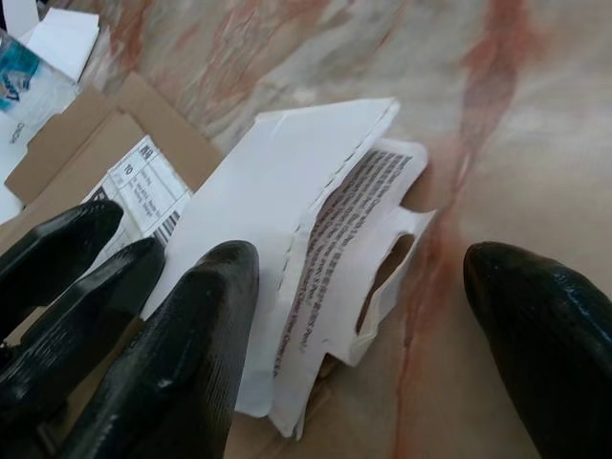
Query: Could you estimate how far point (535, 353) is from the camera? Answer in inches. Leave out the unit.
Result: 2.7
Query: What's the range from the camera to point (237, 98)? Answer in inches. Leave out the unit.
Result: 8.5
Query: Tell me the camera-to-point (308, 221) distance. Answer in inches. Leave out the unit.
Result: 4.5
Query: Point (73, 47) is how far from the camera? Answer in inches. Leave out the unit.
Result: 14.8
